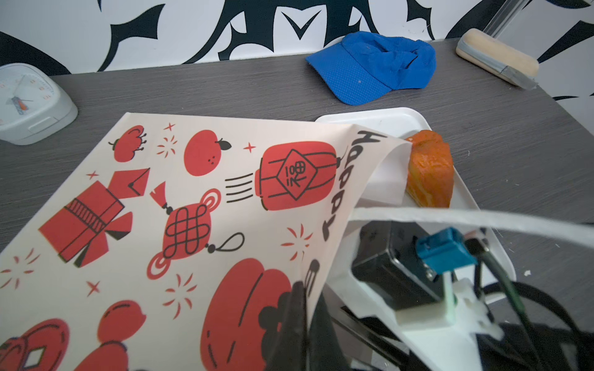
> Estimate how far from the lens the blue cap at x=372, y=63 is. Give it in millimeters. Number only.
395
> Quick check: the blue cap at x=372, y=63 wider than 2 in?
yes
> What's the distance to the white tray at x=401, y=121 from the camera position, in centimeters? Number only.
39.2
